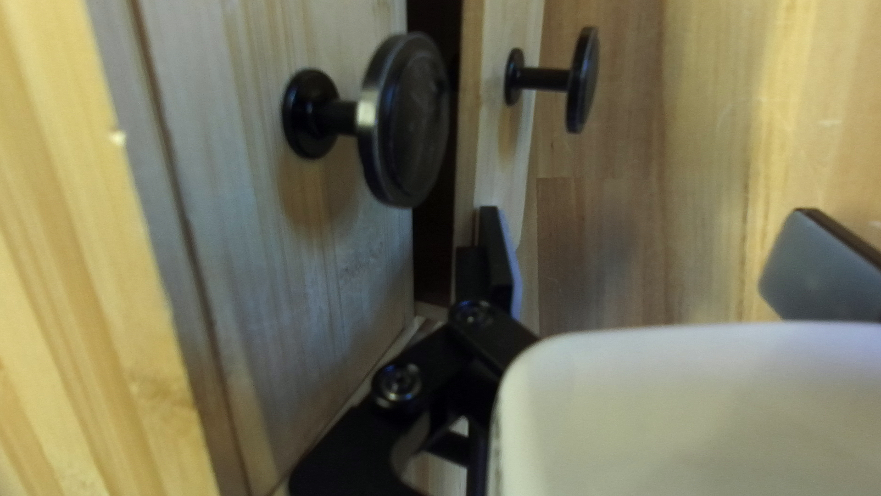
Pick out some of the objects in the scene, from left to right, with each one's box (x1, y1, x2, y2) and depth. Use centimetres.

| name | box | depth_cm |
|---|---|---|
| wooden cabinet | [0, 0, 543, 496] | 7.8 |
| wooden cabinet | [532, 0, 881, 334] | 17.7 |

